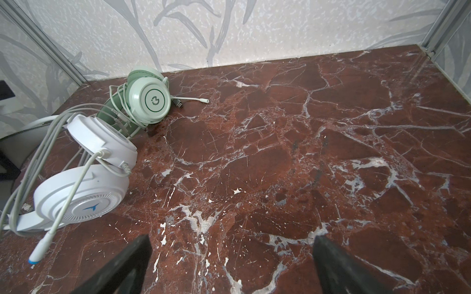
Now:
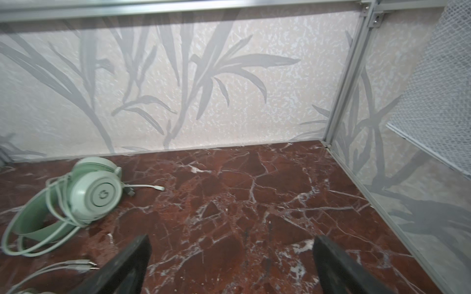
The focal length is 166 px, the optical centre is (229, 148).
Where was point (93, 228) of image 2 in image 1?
[150, 131]
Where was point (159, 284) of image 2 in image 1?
[207, 176]
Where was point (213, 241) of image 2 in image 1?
[258, 149]
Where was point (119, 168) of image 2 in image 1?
[166, 78]
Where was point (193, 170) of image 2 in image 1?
[239, 85]
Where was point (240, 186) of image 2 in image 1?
[292, 100]
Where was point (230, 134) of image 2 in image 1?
[283, 44]
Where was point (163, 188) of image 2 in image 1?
[208, 101]
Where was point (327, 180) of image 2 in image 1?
[418, 95]
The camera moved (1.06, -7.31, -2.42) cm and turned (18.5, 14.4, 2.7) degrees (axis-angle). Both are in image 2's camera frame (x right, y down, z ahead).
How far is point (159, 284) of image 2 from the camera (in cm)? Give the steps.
Same point in image 1: (207, 176)
Lens distortion: small, but non-square pixels can throw off triangulation
Depth ≈ 29.4 cm
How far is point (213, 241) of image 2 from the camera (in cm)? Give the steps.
Same point in image 1: (258, 149)
Lens distortion: small, but non-square pixels can throw off triangulation
Depth ≈ 34.6 cm
